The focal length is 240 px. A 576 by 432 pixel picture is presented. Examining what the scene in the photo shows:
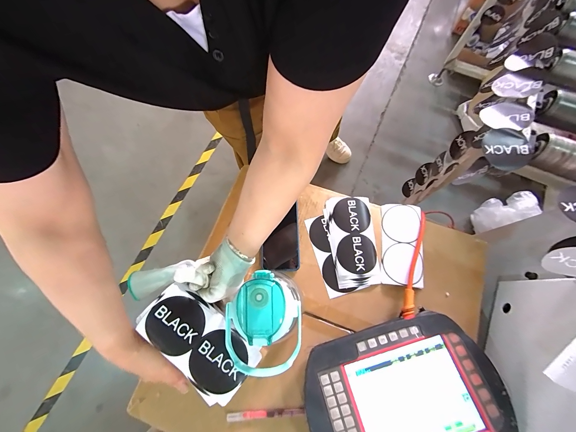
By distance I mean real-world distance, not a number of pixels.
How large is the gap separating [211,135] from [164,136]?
239mm

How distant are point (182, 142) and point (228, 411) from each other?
1209 millimetres

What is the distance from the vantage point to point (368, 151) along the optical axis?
48.48 inches

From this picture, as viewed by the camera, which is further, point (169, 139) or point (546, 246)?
point (169, 139)

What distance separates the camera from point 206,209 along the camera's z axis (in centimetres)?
118.2

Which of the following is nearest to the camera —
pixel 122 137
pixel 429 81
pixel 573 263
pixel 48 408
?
pixel 573 263

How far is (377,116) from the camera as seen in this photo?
1273 mm

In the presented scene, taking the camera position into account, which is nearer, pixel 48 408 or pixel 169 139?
pixel 48 408

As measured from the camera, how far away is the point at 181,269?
39.7 centimetres

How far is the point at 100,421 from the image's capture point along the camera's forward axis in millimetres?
890

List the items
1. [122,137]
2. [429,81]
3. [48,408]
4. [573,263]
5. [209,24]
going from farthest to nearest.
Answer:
[429,81]
[122,137]
[48,408]
[573,263]
[209,24]

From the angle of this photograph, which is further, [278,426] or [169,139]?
[169,139]

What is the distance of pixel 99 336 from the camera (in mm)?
321

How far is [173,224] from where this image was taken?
113.0 cm

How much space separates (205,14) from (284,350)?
0.492 m

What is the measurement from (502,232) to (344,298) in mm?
434

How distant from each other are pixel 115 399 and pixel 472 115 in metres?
1.997

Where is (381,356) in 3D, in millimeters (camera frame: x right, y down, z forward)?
(148, 222, 381)

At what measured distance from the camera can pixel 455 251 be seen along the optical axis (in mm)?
487

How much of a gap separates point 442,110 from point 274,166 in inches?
56.65

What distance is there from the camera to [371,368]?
377mm

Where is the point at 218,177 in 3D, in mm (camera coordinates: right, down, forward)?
(-351, -194, 1225)

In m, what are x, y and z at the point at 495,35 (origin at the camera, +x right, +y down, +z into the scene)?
(1.151, -1.007, 1.347)
